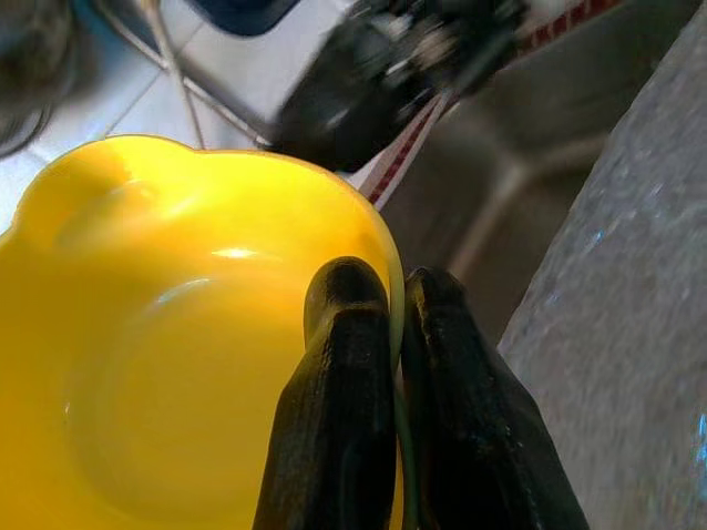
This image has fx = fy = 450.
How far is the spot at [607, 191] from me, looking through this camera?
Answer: 189 millimetres
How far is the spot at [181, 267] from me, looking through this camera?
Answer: 153 millimetres
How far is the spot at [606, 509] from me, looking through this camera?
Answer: 122 millimetres
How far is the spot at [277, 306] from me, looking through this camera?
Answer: 144 millimetres
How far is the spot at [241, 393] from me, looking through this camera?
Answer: 135 millimetres
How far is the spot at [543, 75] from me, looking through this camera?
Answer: 466 millimetres
